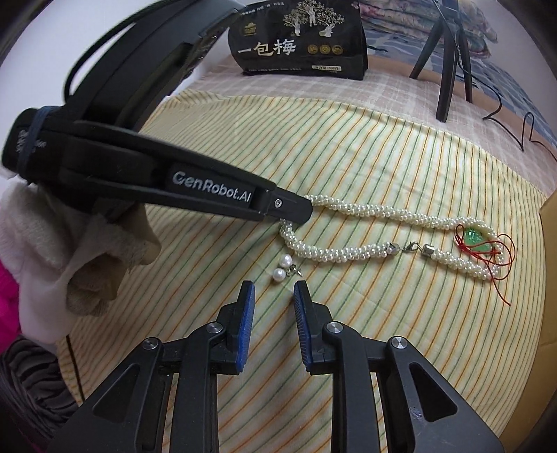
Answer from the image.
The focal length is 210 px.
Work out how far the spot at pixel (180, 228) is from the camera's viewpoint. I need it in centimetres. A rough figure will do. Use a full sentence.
The camera is separated from the spot at pixel (180, 228) by 17 centimetres.

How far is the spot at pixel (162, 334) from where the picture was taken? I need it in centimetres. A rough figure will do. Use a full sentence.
The distance from the camera to the spot at pixel (162, 334) is 13 centimetres.

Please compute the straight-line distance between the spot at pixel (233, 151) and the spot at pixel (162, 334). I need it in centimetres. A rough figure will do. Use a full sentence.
The 3D distance between the spot at pixel (233, 151) and the spot at pixel (162, 334) comes to 18 centimetres.

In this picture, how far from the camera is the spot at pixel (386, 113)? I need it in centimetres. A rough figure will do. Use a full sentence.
The z-distance from the camera to the spot at pixel (386, 113) is 19 centimetres.

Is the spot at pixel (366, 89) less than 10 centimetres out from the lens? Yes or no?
no

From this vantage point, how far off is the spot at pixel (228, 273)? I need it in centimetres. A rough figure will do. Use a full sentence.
Measured from the camera, the spot at pixel (228, 273) is 14 centimetres away.

